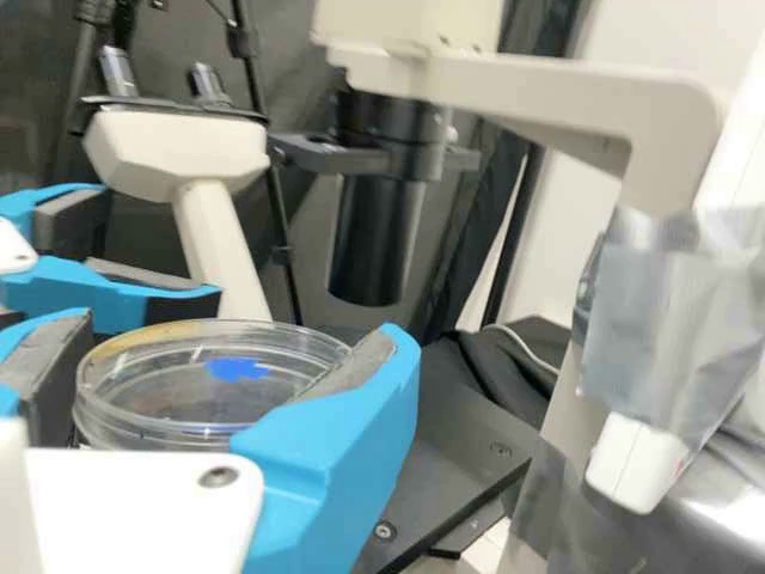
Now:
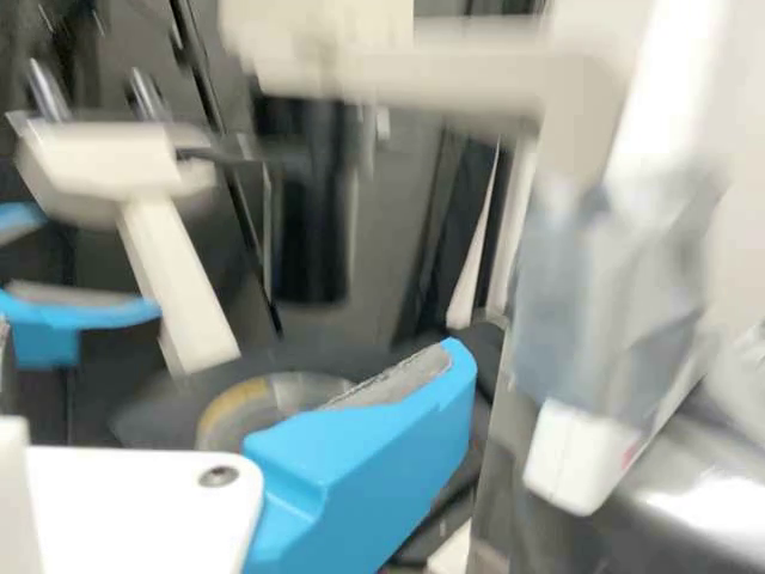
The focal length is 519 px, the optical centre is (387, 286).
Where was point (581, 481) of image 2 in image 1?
[641, 485]
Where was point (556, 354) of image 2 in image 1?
[627, 369]
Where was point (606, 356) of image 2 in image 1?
[676, 375]
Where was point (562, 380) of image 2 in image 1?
[630, 394]
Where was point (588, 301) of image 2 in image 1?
[663, 324]
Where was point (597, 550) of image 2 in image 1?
[639, 550]
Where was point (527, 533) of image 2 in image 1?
[570, 531]
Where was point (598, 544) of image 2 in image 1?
[641, 545]
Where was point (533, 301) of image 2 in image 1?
[607, 319]
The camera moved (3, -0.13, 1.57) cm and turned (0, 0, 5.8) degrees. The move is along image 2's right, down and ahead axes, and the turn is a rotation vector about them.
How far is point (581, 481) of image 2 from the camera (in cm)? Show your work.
Match in image 1: (641, 485)
Lens distortion: small
With the camera's turn undone = (641, 485) rotated by (0, 0, -5.8) degrees = (660, 458)
Shift in x = 660 − 581 = 79 px
Pixels from centre = 660 − 387 = 273 px
Depth = (focal length × move right − pixels from centre × move ahead) ÷ shift = (519 × 3 − 273 × 1.57) ÷ 79 = (1557 − 428.61) ÷ 79 = 1128.39 ÷ 79 = 14.3 cm
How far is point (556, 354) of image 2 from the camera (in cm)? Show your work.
Match in image 1: (627, 369)
Lens distortion: small
With the camera's turn undone = (627, 369) rotated by (0, 0, -5.8) degrees = (634, 344)
Shift in x = 634 − 556 = 78 px
Pixels from centre = 634 − 387 = 247 px
Depth = (focal length × move right − pixels from centre × move ahead) ÷ shift = (519 × 3 − 247 × 1.57) ÷ 78 = (1557 − 387.79) ÷ 78 = 1169.21 ÷ 78 = 15.0 cm
